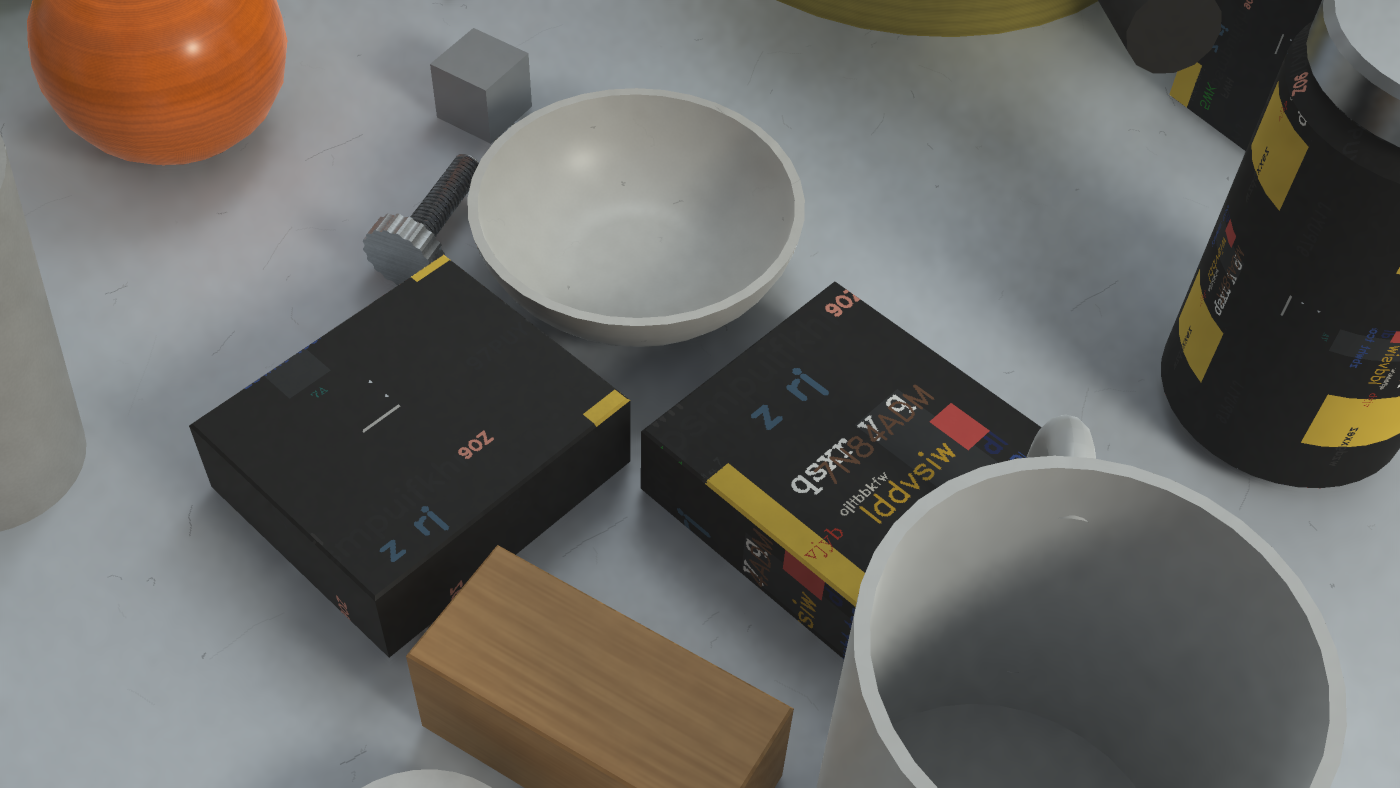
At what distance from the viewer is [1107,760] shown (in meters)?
0.380

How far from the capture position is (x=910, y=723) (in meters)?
0.385

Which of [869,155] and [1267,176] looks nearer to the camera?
[1267,176]

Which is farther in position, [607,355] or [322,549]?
[607,355]

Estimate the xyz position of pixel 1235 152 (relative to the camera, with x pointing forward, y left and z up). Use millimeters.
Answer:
(527, -183, 82)

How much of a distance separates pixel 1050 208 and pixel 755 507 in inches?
6.91

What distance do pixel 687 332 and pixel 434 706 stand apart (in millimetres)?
128

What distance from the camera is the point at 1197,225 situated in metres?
0.504

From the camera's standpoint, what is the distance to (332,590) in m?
0.396

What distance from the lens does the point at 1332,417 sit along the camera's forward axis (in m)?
0.407

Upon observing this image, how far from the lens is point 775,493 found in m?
0.398

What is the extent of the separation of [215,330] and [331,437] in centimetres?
8.3

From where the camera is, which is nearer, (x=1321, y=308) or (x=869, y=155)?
(x=1321, y=308)

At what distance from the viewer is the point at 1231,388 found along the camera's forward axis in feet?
1.375

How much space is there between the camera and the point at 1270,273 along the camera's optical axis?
1.273 feet

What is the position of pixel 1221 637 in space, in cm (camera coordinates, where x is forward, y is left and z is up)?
(32.0, -10.8, -5.1)

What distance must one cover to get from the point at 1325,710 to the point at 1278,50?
0.927 feet
